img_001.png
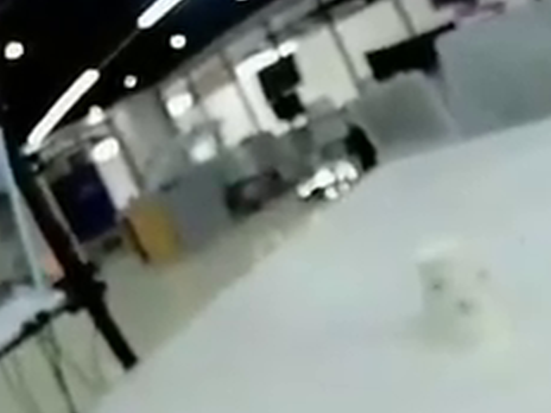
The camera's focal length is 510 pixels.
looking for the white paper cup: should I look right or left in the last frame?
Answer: right
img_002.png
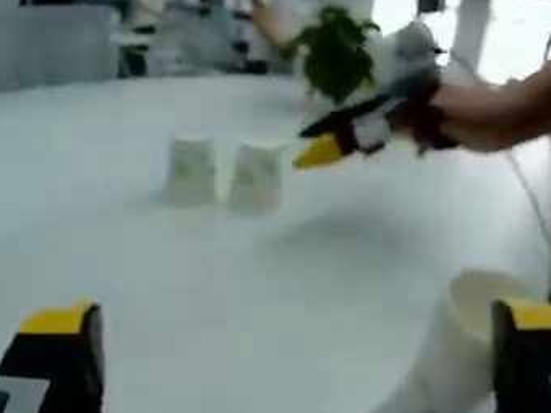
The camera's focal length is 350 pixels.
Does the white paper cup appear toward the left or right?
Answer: left
